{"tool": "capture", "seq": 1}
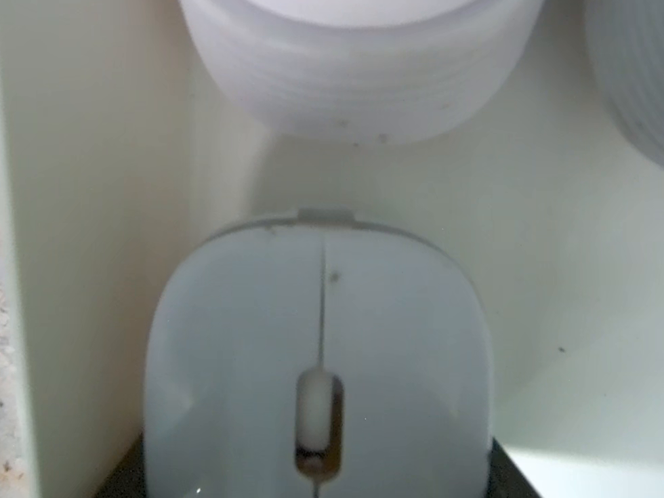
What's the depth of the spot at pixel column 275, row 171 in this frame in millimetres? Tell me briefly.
Roughly 93mm.
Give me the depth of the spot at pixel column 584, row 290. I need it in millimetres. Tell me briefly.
Roughly 98mm from the viewpoint.
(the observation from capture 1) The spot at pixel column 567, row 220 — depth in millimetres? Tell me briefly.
93mm or so.
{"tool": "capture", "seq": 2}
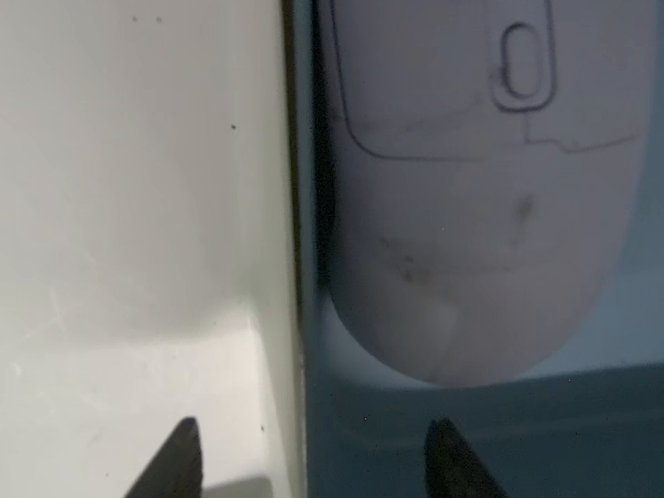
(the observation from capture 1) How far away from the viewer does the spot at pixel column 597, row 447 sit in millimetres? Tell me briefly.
The spot at pixel column 597, row 447 sits about 111mm away.
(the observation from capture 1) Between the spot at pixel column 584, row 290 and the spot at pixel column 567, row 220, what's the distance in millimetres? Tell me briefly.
Roughly 15mm in a straight line.
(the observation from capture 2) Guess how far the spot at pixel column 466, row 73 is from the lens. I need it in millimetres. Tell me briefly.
68mm.
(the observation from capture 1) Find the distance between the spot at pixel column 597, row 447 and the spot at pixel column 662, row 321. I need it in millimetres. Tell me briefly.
Roughly 31mm in a straight line.
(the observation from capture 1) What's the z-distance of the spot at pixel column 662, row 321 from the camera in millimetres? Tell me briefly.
99mm or so.
